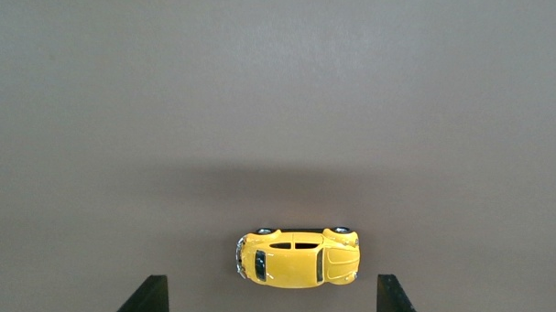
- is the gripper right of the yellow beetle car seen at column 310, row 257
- No.
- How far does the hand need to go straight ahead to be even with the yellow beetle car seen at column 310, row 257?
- Estimated 12.5 cm.
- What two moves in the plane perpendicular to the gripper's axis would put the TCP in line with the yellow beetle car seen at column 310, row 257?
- It's 2.2 cm right and 4.0 cm down.
